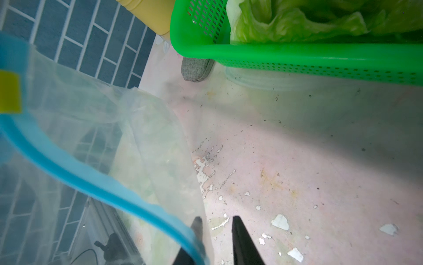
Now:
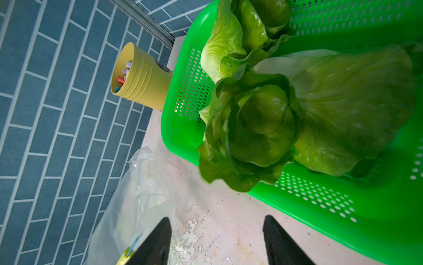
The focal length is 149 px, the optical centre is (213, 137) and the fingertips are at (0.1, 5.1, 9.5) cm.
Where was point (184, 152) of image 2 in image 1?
[204, 48]
